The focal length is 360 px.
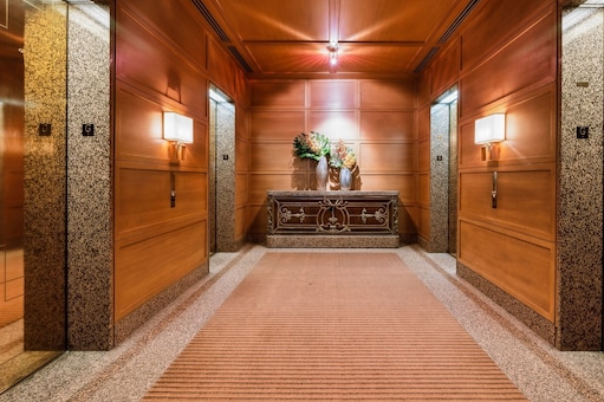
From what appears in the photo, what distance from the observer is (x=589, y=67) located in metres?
2.34

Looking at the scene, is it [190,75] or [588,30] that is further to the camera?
[190,75]

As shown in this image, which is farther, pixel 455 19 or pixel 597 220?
pixel 455 19

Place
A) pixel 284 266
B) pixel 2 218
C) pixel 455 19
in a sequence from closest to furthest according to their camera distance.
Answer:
pixel 2 218
pixel 455 19
pixel 284 266

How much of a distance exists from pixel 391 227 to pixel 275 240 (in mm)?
2015

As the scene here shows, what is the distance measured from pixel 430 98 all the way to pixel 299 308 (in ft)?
12.8

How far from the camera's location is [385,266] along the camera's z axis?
4.88m

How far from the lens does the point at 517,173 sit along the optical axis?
2995mm

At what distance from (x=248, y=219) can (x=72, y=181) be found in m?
4.17

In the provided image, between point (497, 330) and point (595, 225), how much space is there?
108cm

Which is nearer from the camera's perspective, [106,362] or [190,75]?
[106,362]

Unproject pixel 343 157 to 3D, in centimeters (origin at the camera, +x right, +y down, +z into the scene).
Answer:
(76, -79, 638)

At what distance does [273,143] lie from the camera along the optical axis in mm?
6682

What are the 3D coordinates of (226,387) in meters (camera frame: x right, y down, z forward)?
(-0.43, 1.07, 2.18)

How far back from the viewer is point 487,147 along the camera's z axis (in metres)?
3.46

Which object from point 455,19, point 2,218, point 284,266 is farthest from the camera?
point 284,266

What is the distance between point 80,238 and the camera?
2633 mm

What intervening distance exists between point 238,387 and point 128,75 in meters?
2.33

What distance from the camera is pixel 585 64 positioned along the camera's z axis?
234 cm

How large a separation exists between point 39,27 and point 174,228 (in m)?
1.92

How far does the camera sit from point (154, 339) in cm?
283

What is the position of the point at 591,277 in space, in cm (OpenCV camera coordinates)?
(205, 54, 241)

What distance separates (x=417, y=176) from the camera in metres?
6.37
